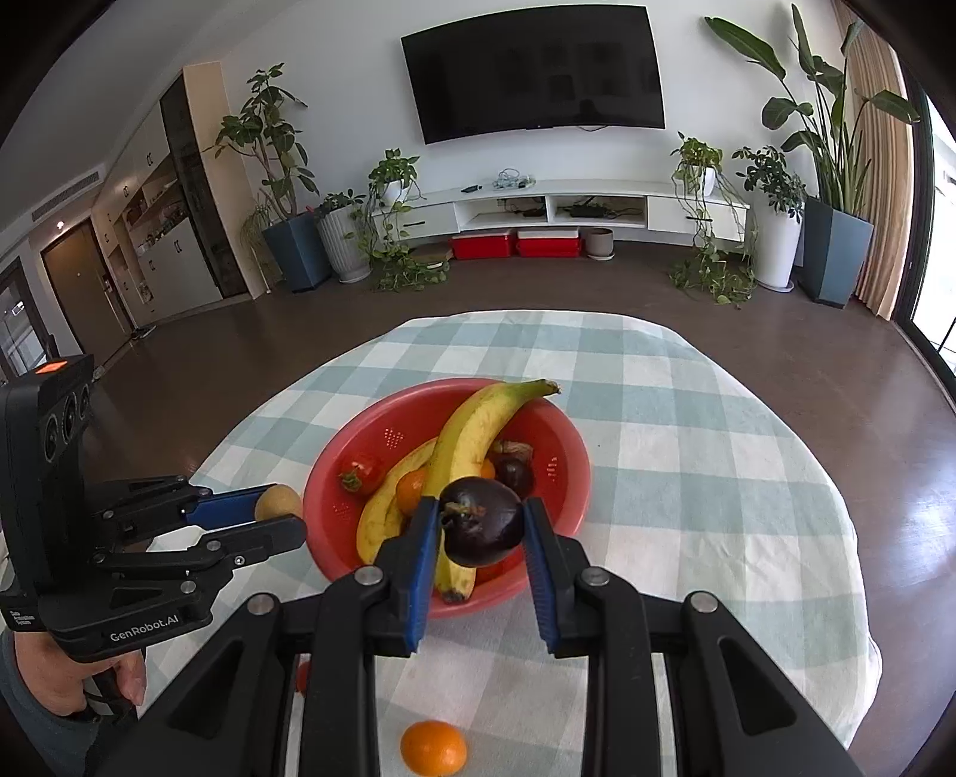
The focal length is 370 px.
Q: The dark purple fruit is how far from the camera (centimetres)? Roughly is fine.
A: 11
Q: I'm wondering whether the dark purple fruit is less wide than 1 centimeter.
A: no
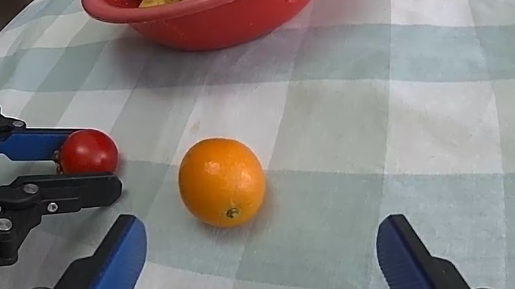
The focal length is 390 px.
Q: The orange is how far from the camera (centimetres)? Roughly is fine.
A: 15
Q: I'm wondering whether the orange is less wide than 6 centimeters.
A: yes
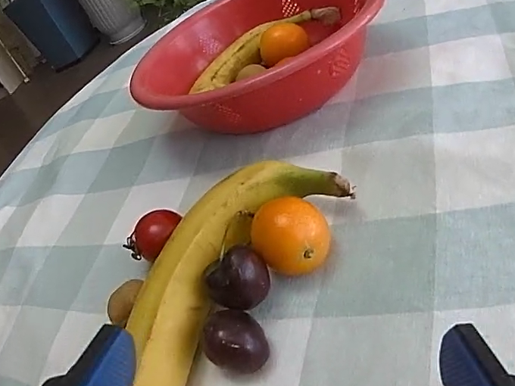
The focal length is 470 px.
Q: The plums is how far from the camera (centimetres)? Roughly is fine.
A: 18
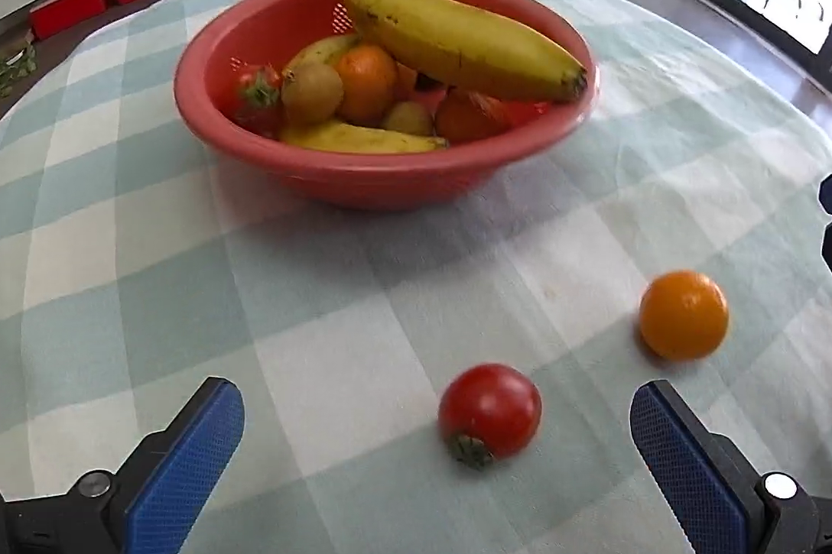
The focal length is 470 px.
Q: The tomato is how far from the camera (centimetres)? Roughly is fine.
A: 13
